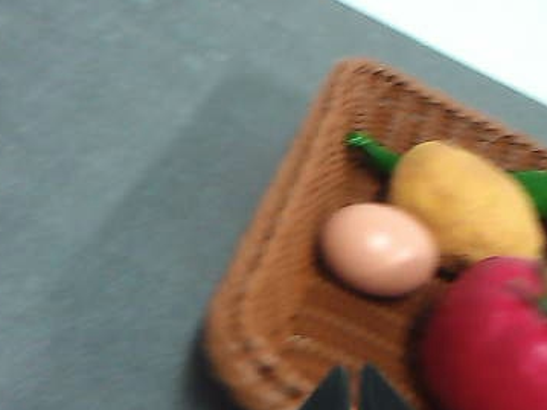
- the egg at <378, 249> longest visible dimension (mm): 60
- the egg at <378, 249>_width (mm): 43
- the egg at <378, 249> camera depth (mm): 325
